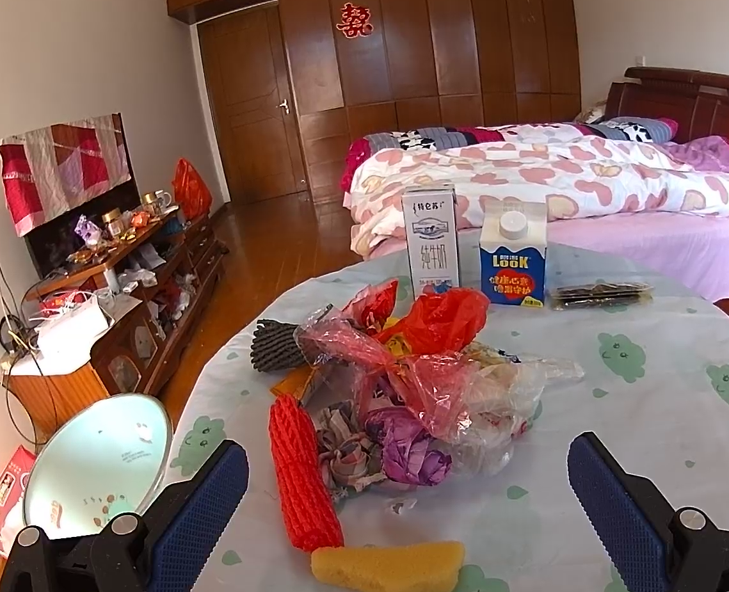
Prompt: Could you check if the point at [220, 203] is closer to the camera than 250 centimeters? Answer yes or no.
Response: No.

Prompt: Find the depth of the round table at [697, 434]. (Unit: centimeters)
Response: 20.7 centimeters.

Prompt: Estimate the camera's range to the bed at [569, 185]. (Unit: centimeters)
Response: 101.2 centimeters.

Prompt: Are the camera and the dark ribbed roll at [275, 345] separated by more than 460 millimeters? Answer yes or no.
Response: No.

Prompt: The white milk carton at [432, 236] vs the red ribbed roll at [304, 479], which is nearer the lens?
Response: The red ribbed roll.

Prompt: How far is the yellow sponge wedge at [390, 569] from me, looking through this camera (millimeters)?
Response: 167 millimeters.

